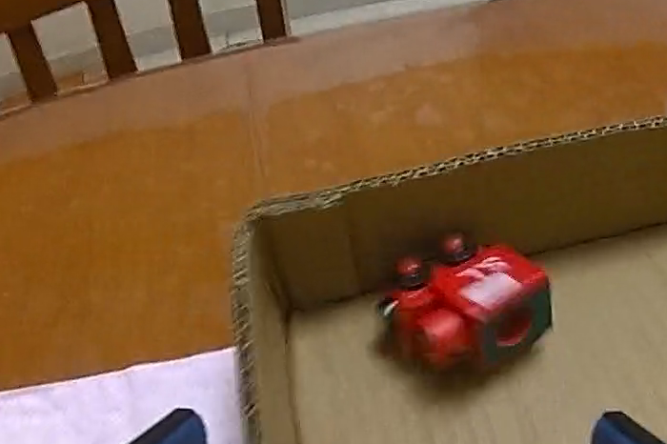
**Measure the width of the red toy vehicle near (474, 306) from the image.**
I'd put it at 6.2 cm.

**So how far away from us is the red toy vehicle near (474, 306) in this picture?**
25.5 cm, roughly.

